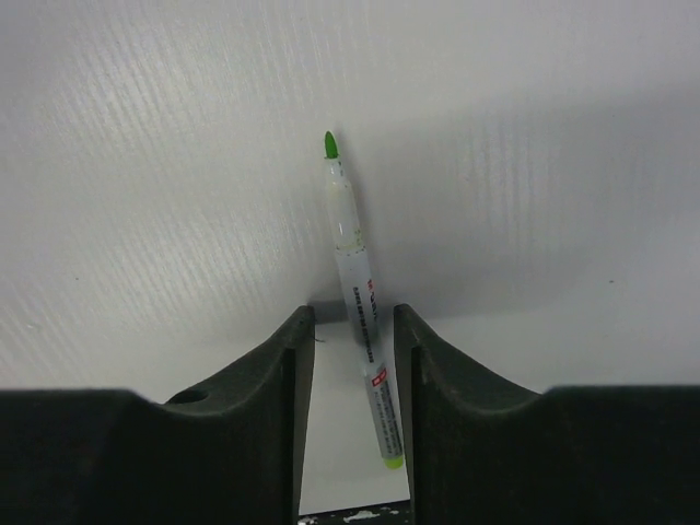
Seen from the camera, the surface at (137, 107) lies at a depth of 119 millimetres.
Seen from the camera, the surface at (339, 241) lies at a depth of 136 millimetres.
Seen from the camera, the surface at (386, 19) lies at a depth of 110 millimetres.
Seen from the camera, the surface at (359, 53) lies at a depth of 114 millimetres.
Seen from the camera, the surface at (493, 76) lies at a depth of 117 millimetres.
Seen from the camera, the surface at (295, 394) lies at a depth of 90 millimetres.
